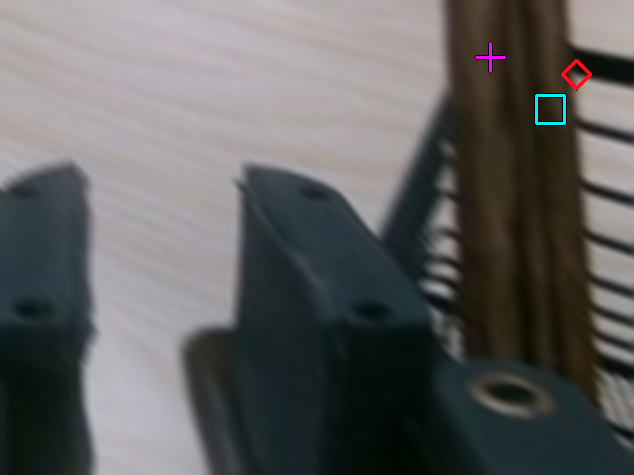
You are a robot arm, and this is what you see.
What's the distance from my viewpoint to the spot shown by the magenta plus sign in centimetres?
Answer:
The spot shown by the magenta plus sign sits about 17.2 cm away.
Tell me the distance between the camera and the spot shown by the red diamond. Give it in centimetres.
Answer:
About 19.1 cm from the camera.
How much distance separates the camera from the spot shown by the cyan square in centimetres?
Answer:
It's about 17.5 cm away.
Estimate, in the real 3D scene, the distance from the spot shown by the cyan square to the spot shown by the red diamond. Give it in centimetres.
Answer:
approx 1.9 cm
